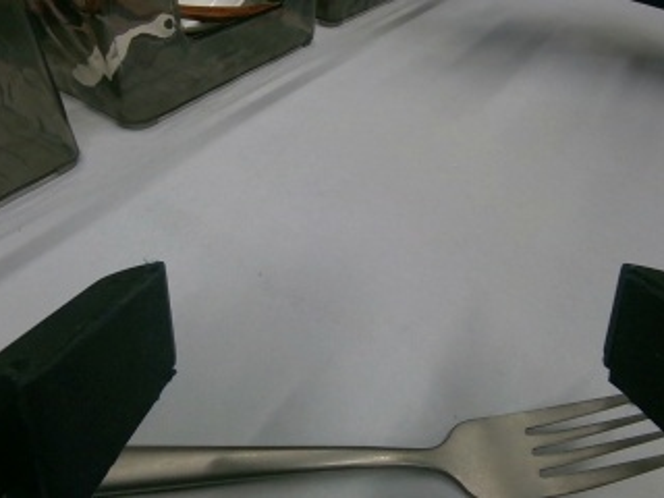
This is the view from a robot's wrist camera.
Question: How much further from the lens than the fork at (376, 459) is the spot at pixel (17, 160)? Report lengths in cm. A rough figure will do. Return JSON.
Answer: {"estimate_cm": 5}

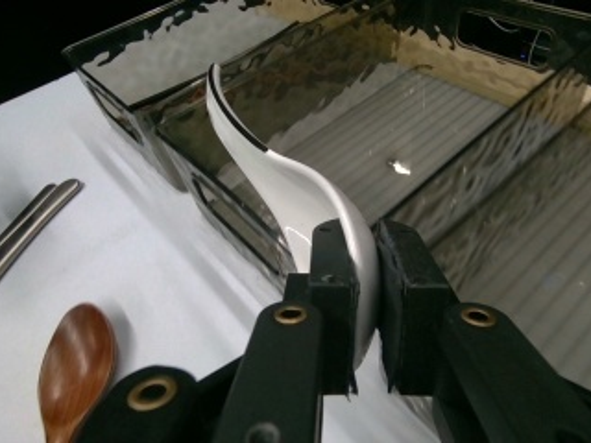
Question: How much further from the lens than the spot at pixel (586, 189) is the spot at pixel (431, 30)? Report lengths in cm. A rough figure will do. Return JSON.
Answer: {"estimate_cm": 10}

